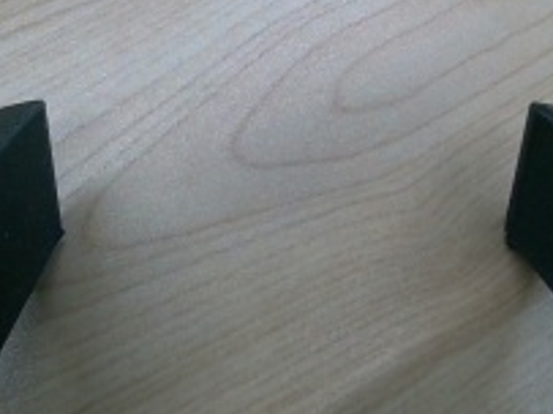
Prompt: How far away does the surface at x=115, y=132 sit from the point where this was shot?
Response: In this image, the depth of the surface at x=115, y=132 is roughly 107 millimetres.

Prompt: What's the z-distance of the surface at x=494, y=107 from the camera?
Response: Judging by eye, the surface at x=494, y=107 is 113 millimetres from the camera.

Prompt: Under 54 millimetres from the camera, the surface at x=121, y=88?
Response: no

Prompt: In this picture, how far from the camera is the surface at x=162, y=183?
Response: The surface at x=162, y=183 lies at roughly 104 millimetres from the camera.

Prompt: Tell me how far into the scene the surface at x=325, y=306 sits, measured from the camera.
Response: The camera is separated from the surface at x=325, y=306 by 99 millimetres.

